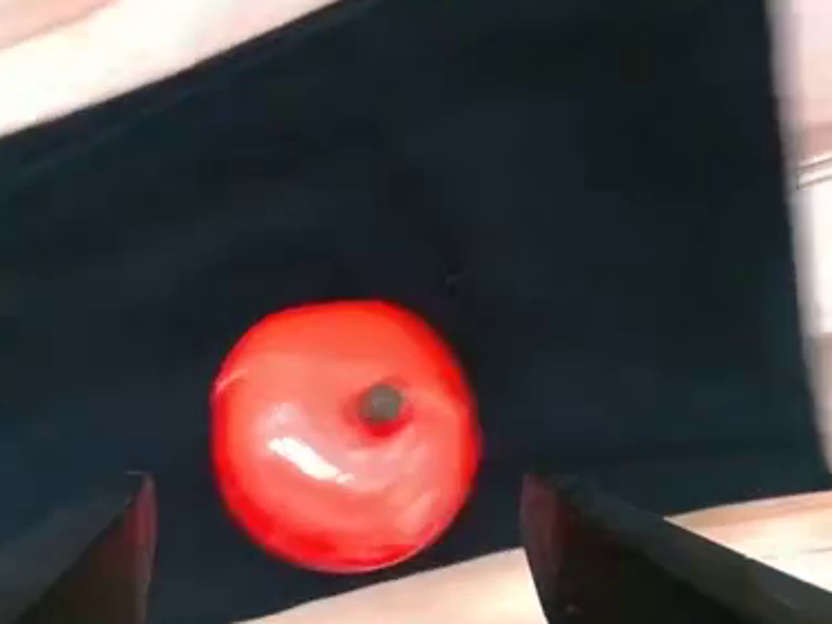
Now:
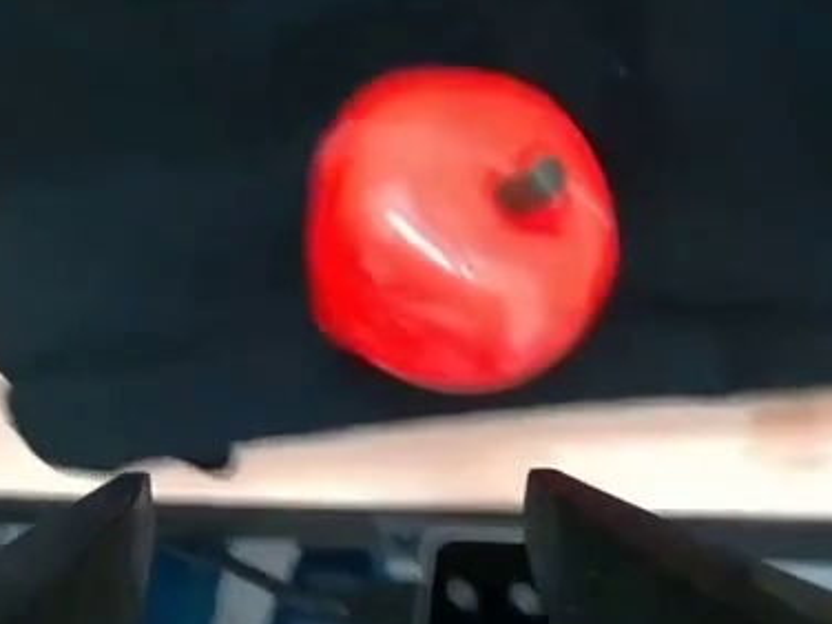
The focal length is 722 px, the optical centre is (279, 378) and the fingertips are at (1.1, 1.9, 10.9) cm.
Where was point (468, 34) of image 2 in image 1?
[325, 271]
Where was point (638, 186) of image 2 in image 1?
[495, 368]
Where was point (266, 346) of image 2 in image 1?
[212, 543]
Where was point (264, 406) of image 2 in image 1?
[225, 595]
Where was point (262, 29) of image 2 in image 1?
[157, 287]
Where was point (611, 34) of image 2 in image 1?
[440, 257]
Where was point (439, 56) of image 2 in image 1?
[306, 290]
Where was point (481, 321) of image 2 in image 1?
[370, 518]
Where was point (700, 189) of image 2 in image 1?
[545, 364]
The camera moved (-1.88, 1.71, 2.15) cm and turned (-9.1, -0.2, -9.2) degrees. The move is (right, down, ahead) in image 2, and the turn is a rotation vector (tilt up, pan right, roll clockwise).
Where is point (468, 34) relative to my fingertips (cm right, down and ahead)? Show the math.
Same point in image 1: (325, 271)
Lens distortion: small
Without the rotation = (325, 271) rotated by (9.1, 0.2, 9.2) degrees = (356, 160)
Disparity in y = 160 - 34 = 126 px
Pixels from centre = 160 - 378 = -218 px
Depth = (focal length · move down - pixels from centre · move ahead) / disparity = (722 · 1.71 - (-218) · 2.15) / 126 = (1234.62 - (-468.7)) / 126 = 1703.32 / 126 = 13.5 cm
Right of the camera = (x - centre x) · depth / focal length = (468 - 279) · 13.5 / 722 = 3.5 cm
Down from the camera = (y - centre y) · depth / focal length = (34 - 378) · 13.5 / 722 = -6.4 cm
From the fingertips = (right, down, depth) - fingertips = (3.5, -6.4, 13.5) - (1.1, 1.9, 10.9) = (2.4, -8.3, 2.6) cm
If I closed now, would that point be between the fingertips? no
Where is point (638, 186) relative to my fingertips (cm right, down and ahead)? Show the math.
Same point in image 1: (495, 368)
Lens distortion: small
Without the rotation = (495, 368) rotated by (9.1, 0.2, 9.2) degrees = (508, 288)
Disparity in x = 508 - 638 = -130 px
Pixels from centre = 508 - 279 = 229 px
Depth = (focal length · move right - pixels from centre · move ahead) / disparity = (722 · (-1.88) - 229 · 2.15) / (-130) = (-1357.36 - 492.35) / (-130) = -1849.71 / (-130) = 14.2 cm
Right of the camera = (x - centre x) · depth / focal length = (638 - 279) · 14.2 / 722 = 7.1 cm
Down from the camera = (y - centre y) · depth / focal length = (186 - 378) · 14.2 / 722 = -3.8 cm
From the fingertips = (right, down, depth) - fingertips = (7.1, -3.8, 14.2) - (1.1, 1.9, 10.9) = (6.0, -5.7, 3.3) cm
If I closed now, would that point be between the fingertips? no
